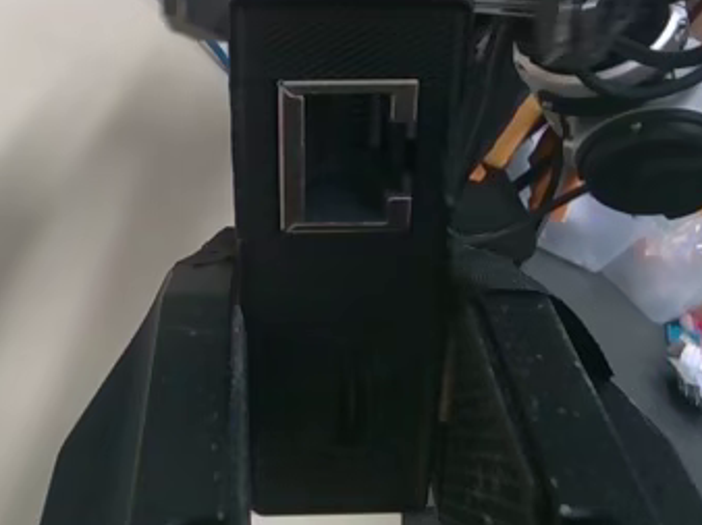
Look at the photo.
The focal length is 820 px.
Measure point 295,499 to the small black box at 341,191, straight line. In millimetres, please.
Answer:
About 35 mm.
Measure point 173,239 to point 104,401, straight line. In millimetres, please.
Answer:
About 222 mm.
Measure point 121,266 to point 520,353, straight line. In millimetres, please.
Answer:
About 206 mm.
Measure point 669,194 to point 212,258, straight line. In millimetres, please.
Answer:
About 302 mm.
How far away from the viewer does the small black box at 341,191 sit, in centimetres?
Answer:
About 8.1 cm.
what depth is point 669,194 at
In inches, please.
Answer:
About 13.8 in.
